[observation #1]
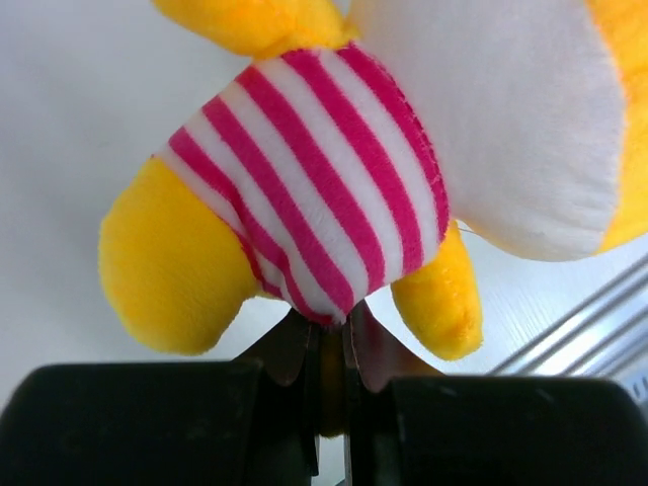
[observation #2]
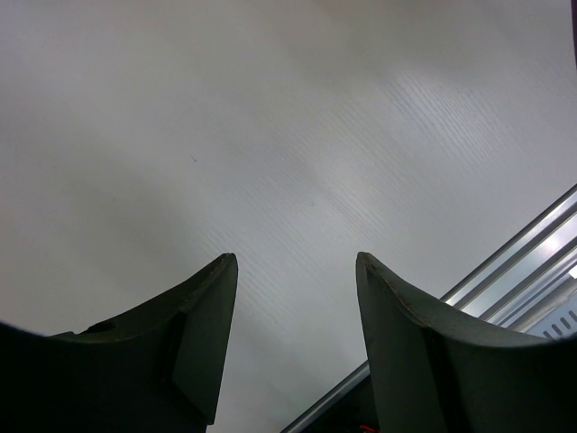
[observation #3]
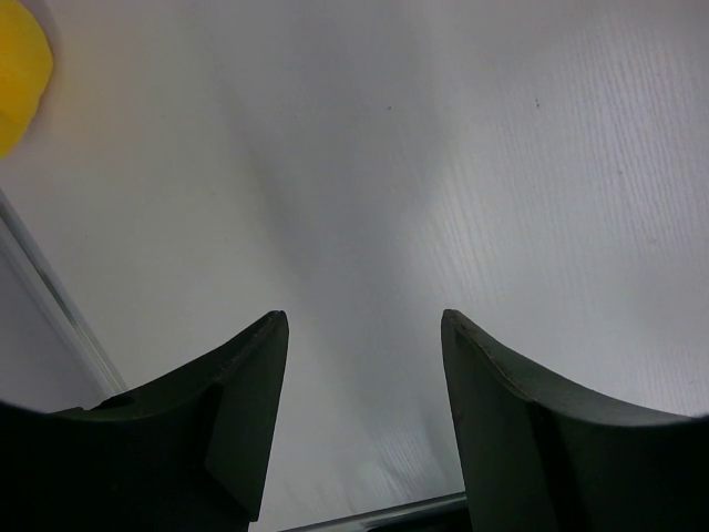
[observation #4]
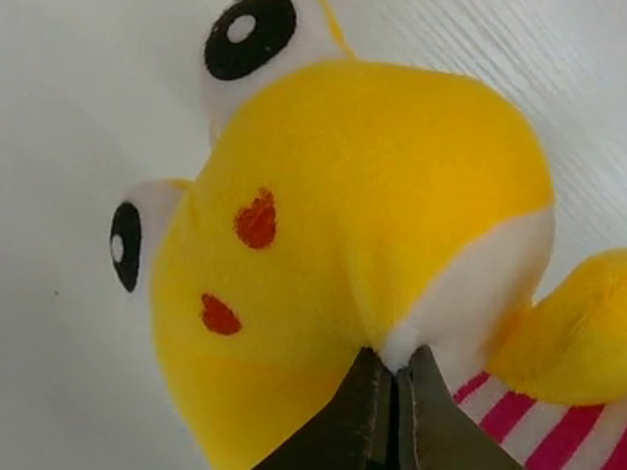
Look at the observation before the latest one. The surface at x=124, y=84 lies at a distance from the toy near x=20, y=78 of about 5.2 centimetres.
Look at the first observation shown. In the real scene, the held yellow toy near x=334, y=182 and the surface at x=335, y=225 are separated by 1.0 centimetres, point to point.
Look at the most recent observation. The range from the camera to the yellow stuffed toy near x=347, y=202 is 13.6 centimetres.
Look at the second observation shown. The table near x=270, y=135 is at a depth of 32.1 centimetres.
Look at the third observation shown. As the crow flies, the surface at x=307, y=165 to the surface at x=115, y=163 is 12.9 centimetres.
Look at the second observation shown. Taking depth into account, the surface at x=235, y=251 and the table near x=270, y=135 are 11.7 centimetres apart.
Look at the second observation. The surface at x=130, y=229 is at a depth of 33.9 centimetres.
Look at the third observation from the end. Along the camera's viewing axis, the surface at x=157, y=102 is 31.1 centimetres out.
